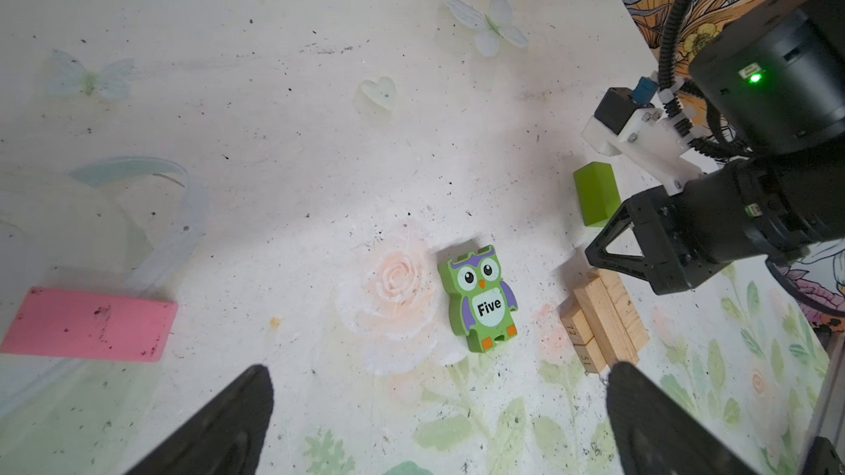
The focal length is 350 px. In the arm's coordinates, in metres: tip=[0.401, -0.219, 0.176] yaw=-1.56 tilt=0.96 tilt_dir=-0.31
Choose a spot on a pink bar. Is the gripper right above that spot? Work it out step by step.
Pink bar: at (89, 323)
Going straight down, the gripper lands at: (337, 372)
Error right in the image ≈ -0.128 m
Error up in the image ≈ 0.023 m
Image right, in the arm's axes = (cos(yaw), sin(yaw)) = (cos(-1.56), sin(-1.56)) = (0.011, -1.000)
Image up, in the arm's axes = (-sin(yaw), cos(yaw)) = (1.000, 0.011)
Move = error right * image right + error up * image up = -0.128 * (0.011, -1.000) + 0.023 * (1.000, 0.011) = (0.022, 0.128) m
Target = tip + move = (0.401, -0.219) + (0.022, 0.128) = (0.423, -0.091) m
Length of the move = sqrt(0.022^2 + 0.128^2) = 0.130 m
Lined up (within 0.02 m)? 0.130 >= 0.02, so no
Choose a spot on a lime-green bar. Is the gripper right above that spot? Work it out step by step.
Lime-green bar: at (596, 194)
Going straight down, the gripper lands at: (337, 372)
Error right in the image ≈ 0.247 m
Error up in the image ≈ 0.153 m
Image right, in the arm's axes = (cos(yaw), sin(yaw)) = (cos(-1.56), sin(-1.56)) = (0.011, -1.000)
Image up, in the arm's axes = (-sin(yaw), cos(yaw)) = (1.000, 0.011)
Move = error right * image right + error up * image up = 0.247 * (0.011, -1.000) + 0.153 * (1.000, 0.011) = (0.156, -0.245) m
Target = tip + move = (0.401, -0.219) + (0.156, -0.245) = (0.557, -0.464) m
Length of the move = sqrt(0.156^2 + (-0.245)^2) = 0.290 m
Lined up (within 0.02 m)? 0.290 >= 0.02, so no
